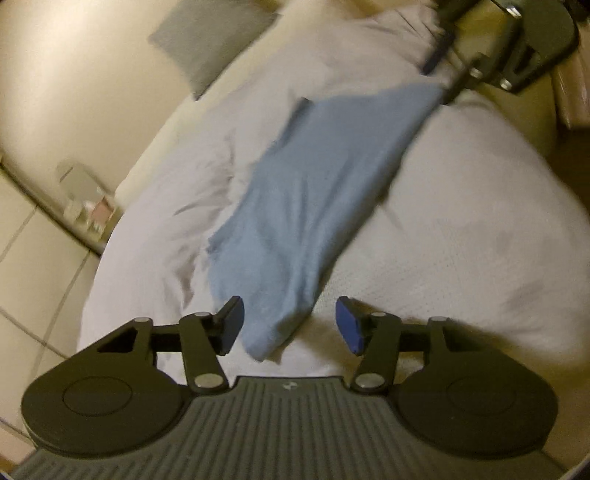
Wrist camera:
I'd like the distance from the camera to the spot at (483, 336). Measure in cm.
9.6 cm
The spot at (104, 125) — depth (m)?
1.123 m
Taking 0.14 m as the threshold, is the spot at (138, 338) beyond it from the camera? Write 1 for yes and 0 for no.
0
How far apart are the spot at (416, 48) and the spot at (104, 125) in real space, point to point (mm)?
1498 mm
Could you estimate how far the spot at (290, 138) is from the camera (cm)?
35.1 cm
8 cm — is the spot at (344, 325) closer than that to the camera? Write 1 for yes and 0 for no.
0
